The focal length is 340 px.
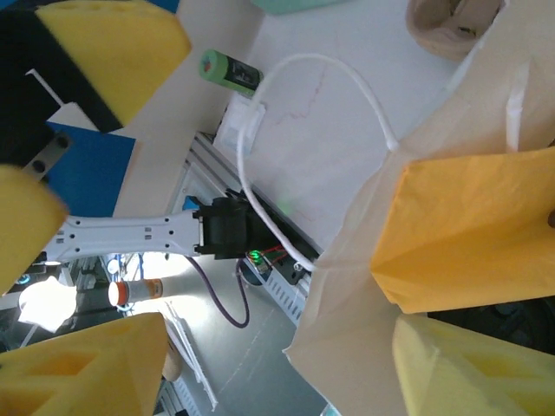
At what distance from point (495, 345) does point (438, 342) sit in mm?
12

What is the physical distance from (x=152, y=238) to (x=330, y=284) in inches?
12.37

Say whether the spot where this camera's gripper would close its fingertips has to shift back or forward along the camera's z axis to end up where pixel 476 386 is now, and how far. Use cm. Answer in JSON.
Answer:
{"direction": "back", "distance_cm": 3.5}

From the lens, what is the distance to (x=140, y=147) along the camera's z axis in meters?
0.70

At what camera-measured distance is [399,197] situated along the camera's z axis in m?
0.19

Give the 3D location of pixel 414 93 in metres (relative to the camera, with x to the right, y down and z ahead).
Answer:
(0.173, -0.143, 0.422)

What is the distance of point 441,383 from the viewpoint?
6.9cm

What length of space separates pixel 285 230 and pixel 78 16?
1.461ft

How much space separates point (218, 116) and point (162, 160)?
15.7 centimetres

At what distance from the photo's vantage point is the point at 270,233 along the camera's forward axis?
21.25 inches

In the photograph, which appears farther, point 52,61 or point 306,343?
point 306,343

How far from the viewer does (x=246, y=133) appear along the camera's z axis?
64.1cm

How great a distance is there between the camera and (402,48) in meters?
0.44

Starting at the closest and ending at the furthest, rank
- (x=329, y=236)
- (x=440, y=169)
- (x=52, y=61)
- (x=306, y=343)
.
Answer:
1. (x=52, y=61)
2. (x=440, y=169)
3. (x=306, y=343)
4. (x=329, y=236)

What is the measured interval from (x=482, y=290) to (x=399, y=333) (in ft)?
0.52

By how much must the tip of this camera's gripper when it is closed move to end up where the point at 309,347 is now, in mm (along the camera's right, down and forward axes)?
(20, 55, 122)

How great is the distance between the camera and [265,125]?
606 mm

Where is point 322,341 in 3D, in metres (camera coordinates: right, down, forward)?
(0.031, 0.089, 0.227)

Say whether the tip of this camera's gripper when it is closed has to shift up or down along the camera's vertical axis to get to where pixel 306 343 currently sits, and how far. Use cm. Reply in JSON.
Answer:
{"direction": "down", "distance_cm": 5.3}

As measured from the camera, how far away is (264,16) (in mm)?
625

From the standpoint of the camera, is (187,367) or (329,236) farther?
(187,367)

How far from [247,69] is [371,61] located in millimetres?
221

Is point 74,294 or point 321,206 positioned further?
point 74,294

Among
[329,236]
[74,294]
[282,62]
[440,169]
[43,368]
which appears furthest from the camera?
[74,294]

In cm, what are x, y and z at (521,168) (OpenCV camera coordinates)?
(16.0, -2.6, 21.9)

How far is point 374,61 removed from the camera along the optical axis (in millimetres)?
464

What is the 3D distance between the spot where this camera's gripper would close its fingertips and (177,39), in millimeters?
120
